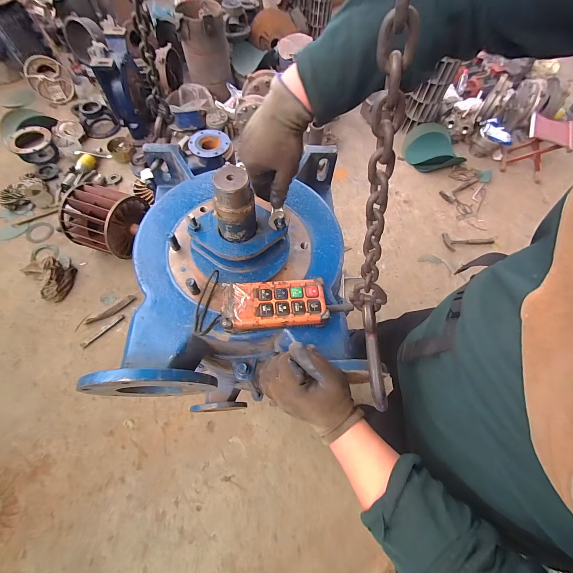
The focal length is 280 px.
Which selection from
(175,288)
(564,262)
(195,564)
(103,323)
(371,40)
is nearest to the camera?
(564,262)

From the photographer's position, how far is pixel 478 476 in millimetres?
334

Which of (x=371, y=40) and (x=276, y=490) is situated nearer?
(x=371, y=40)

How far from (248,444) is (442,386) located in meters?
1.064

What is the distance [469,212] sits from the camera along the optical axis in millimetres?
1800

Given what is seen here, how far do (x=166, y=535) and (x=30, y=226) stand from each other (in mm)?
1790

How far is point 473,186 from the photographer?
6.147 ft

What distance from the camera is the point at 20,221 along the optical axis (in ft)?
5.381

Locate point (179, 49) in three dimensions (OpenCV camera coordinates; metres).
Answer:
(-0.823, -1.813, 2.108)

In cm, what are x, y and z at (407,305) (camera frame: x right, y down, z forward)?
(64.5, 10.0, 147.2)

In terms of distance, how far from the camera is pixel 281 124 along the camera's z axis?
0.366 m

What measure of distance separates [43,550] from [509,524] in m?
1.563

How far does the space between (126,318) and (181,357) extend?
3.938 feet

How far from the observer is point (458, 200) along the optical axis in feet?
5.996

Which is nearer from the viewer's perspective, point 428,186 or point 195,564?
point 195,564

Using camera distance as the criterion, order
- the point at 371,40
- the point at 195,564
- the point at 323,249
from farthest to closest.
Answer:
the point at 195,564, the point at 323,249, the point at 371,40

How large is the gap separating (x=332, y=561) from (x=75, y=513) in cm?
101.7

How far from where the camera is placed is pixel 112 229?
137.7cm

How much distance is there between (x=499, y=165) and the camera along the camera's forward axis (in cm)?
194.3

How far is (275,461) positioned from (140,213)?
1.371 m

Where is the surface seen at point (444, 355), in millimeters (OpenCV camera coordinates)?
(205, 90, 358)

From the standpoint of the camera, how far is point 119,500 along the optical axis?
3.652 feet

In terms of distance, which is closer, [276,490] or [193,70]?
[276,490]
